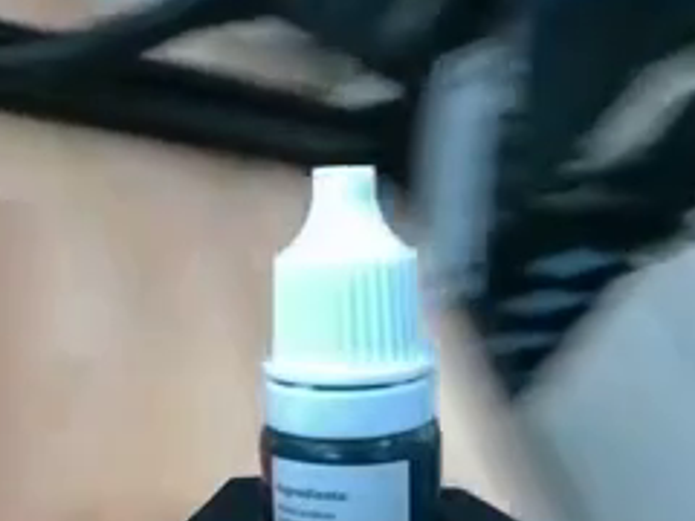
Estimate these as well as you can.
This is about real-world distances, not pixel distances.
1. Measure the point at (24,487) to the point at (99,111), straight line.
271 mm
2. Depth to the small dropper bottle seen at (346,470), please.
87 mm
3. Say the depth of the point at (24,487).
343 mm
